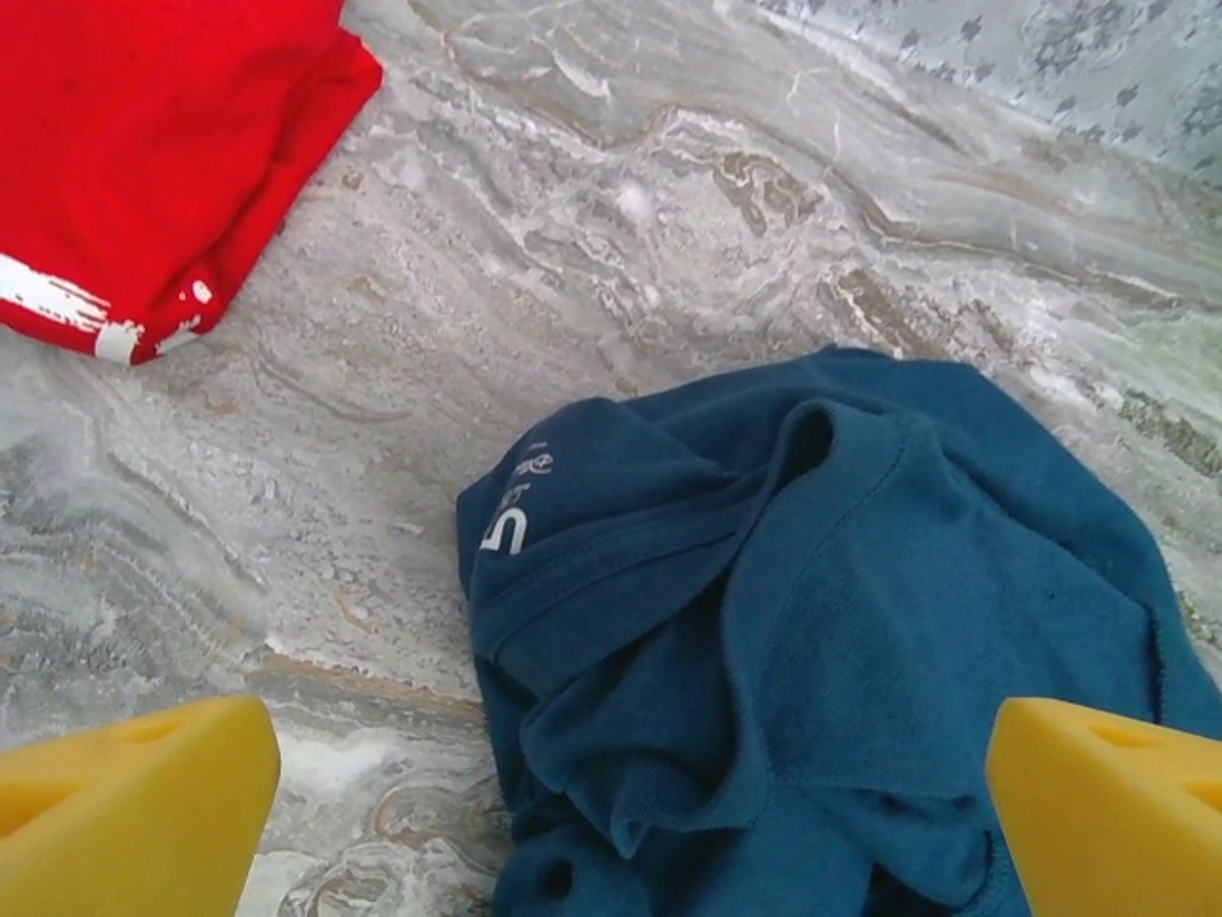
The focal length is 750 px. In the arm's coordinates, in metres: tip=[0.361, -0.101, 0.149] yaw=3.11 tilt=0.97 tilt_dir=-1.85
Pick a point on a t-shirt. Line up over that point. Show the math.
T-shirt: at (821, 633)
Spot straight below the gripper: (473, 798)
Error right in the picture ≈ 0.065 m
Error up in the picture ≈ 0.032 m
Picture right, in the arm's axes = (cos(yaw), sin(yaw)) = (cos(3.11), sin(3.11)) = (-1.000, 0.032)
Picture up, in the arm's axes = (-sin(yaw), cos(yaw)) = (-0.032, -1.000)
Move = error right × picture right + error up × picture up = 0.065 × (-1.000, 0.032) + 0.032 × (-0.032, -1.000) = (-0.066, -0.030) m
New position = tip + move = (0.361, -0.101) + (-0.066, -0.030) = (0.295, -0.131) m
Distance to move = √((-0.066)² + (-0.030)²) = 0.072 m
Lined up to begin with (within 0.02 m)? 0.072 ≥ 0.02, so no
